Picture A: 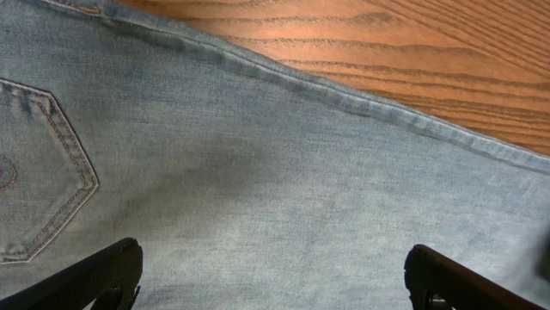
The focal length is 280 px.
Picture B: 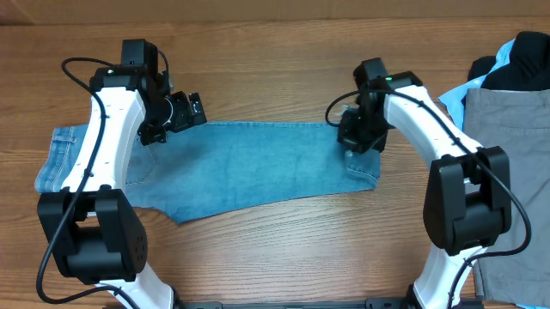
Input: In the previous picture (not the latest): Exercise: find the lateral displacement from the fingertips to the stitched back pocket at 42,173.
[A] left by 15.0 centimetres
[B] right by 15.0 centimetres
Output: [A] left by 15.0 centimetres
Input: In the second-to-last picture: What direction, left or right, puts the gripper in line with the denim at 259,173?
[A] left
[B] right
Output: [A] left
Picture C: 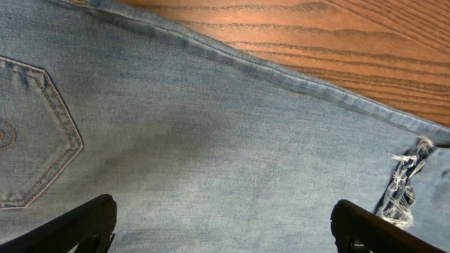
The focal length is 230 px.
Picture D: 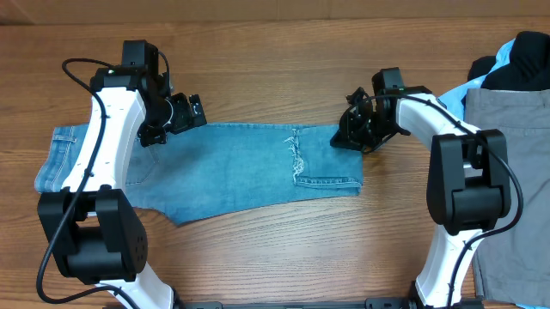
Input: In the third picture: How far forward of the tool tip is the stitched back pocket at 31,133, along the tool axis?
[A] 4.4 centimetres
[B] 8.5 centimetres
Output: [B] 8.5 centimetres
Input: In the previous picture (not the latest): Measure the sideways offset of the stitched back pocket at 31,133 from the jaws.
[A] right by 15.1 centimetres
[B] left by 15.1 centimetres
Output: [B] left by 15.1 centimetres
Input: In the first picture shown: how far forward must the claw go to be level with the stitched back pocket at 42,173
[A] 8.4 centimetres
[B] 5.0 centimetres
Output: [A] 8.4 centimetres
